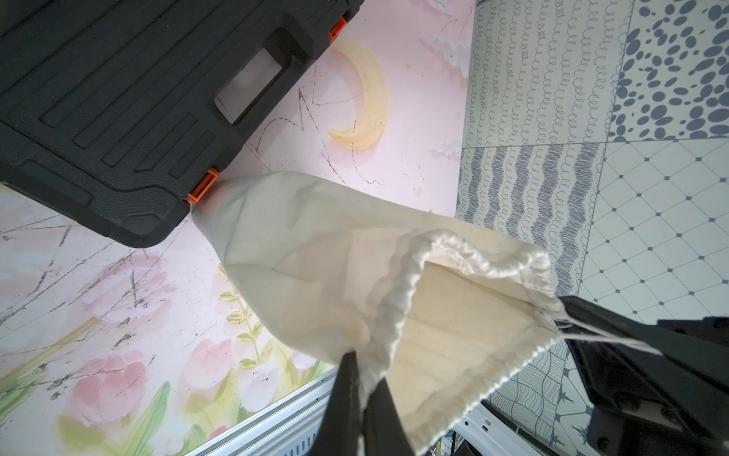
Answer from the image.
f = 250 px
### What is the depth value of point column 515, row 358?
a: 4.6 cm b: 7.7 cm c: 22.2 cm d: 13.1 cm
d

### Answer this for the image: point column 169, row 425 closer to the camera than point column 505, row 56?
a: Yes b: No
a

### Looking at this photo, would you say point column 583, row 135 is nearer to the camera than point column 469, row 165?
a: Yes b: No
a

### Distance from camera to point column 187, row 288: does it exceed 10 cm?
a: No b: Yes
b

